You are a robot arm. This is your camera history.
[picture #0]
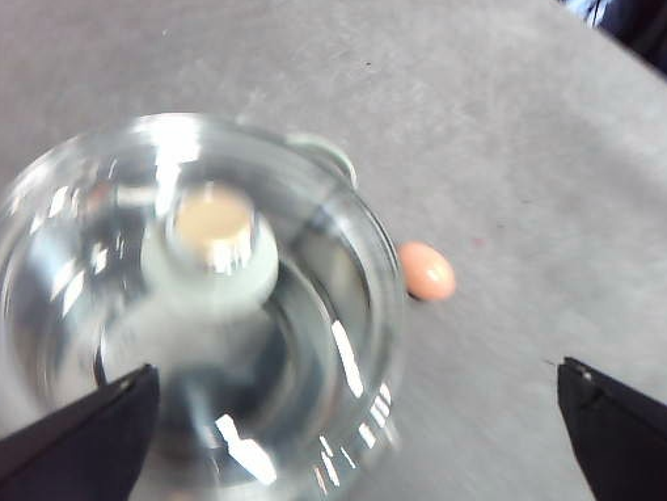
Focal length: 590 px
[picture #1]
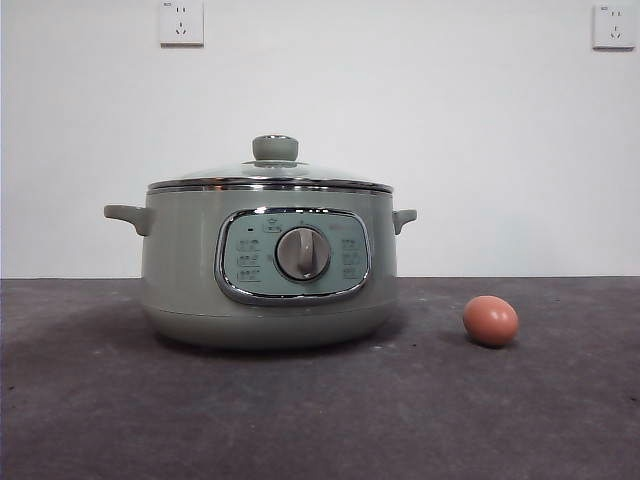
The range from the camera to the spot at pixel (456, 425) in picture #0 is 478 millimeters.
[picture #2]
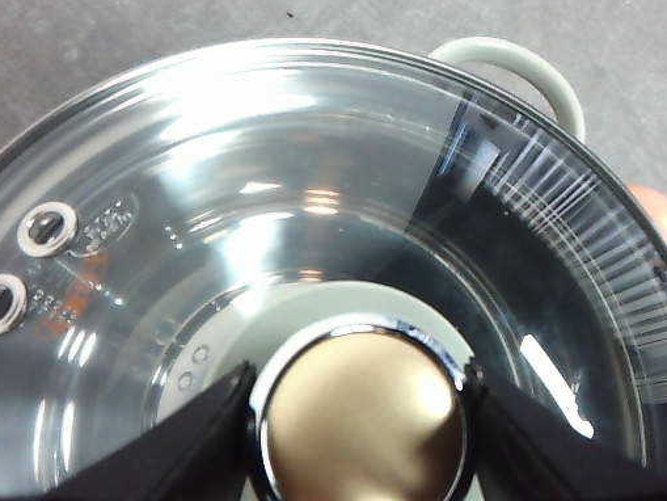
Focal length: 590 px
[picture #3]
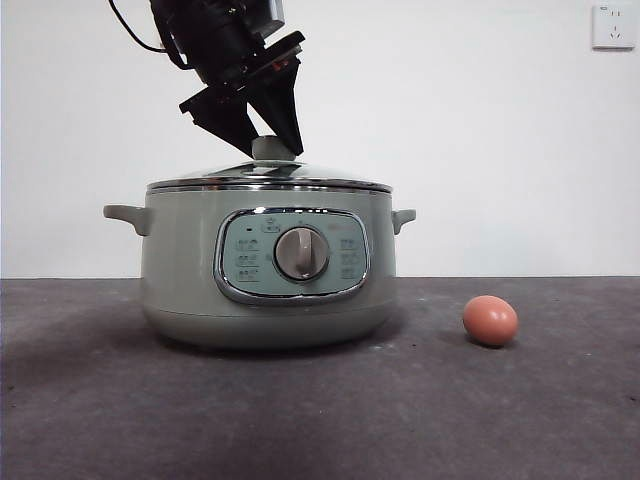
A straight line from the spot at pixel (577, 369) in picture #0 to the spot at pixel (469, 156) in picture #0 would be 555 millimeters long.
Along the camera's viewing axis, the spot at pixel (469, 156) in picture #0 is 652 millimeters out.
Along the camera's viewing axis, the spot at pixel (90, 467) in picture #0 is 103 millimeters out.
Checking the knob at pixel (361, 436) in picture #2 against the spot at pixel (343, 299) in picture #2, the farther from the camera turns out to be the spot at pixel (343, 299) in picture #2.
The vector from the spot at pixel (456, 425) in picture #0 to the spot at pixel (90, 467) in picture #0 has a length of 414 millimeters.
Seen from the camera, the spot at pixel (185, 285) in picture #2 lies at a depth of 197 millimeters.
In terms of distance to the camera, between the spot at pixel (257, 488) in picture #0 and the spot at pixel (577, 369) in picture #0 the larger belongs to the spot at pixel (257, 488) in picture #0.
